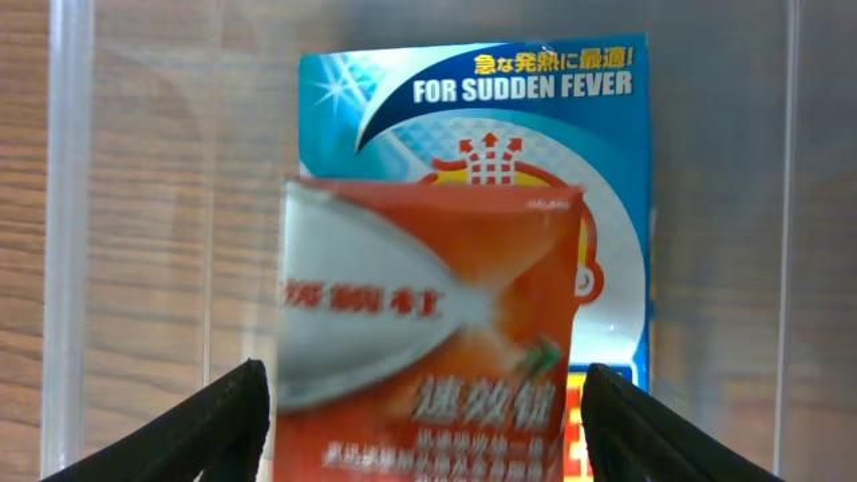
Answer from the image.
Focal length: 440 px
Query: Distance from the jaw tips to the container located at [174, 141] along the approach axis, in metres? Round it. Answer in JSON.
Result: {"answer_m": 0.09}
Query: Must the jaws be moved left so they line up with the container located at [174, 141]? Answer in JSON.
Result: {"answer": true}
